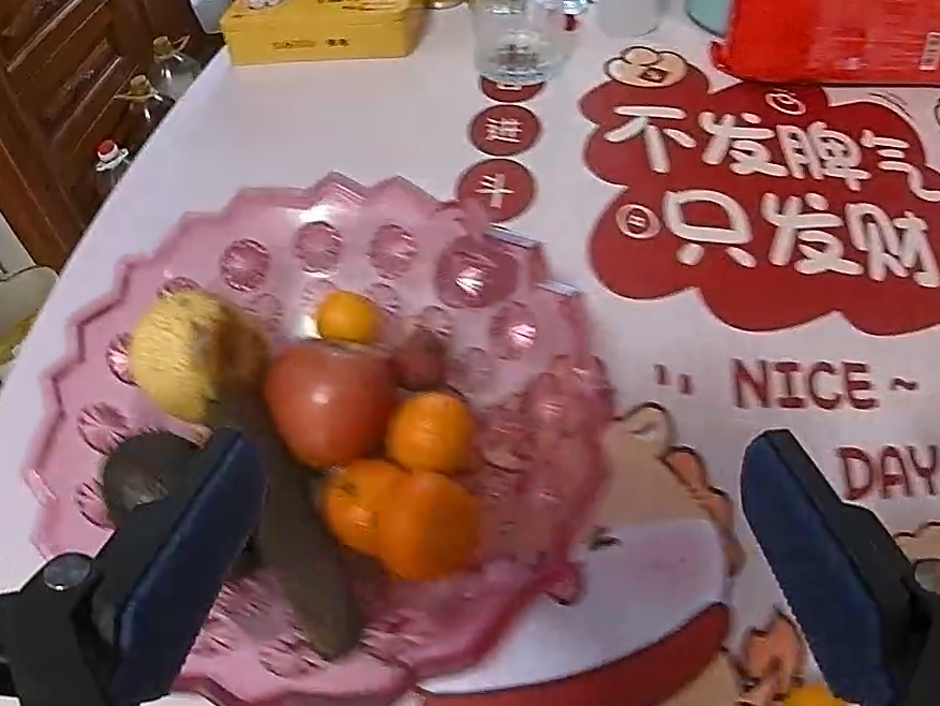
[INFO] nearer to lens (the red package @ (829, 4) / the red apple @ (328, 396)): the red apple
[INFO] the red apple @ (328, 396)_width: 0.059 m
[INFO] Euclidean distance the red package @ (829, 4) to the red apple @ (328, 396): 0.490 m
